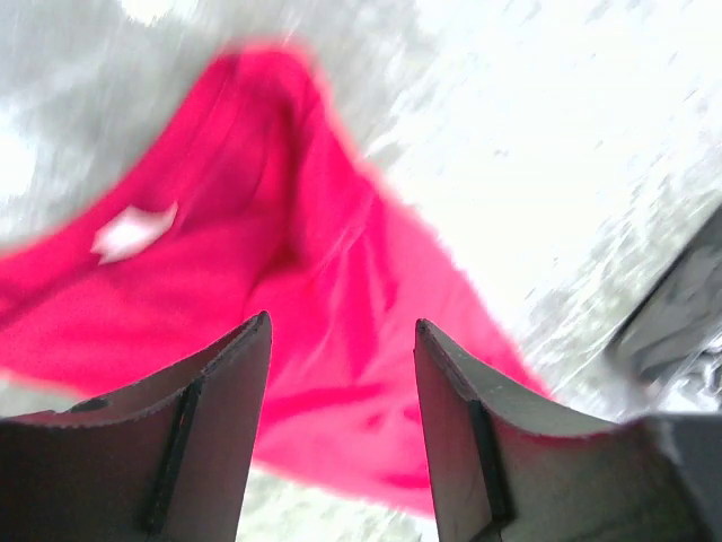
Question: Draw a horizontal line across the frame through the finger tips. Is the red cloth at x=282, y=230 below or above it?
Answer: above

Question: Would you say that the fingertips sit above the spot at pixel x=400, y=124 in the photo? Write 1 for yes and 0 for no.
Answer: 0

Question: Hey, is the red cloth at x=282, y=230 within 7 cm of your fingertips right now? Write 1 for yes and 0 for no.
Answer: 0

